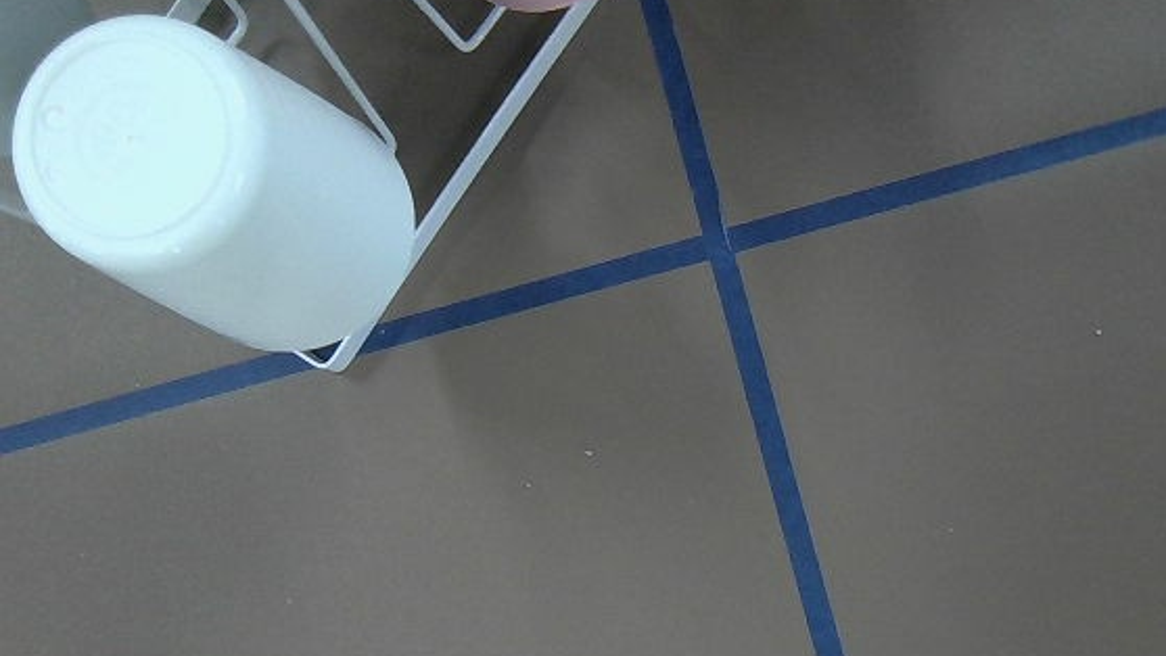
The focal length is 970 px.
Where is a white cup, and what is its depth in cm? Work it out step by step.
Pixel: (178, 166)
Edge pixels: (150, 298), (275, 74)
Span in pixels = √((275 - 150)² + (298 - 74)²) = 257 px
True span ≈ 6.0 cm
Depth = focal length × true span / span in pixels = 970 × 6.0 / 257 = 22.6 cm
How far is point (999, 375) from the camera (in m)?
0.358
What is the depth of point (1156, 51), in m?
0.358
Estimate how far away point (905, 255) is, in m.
0.361
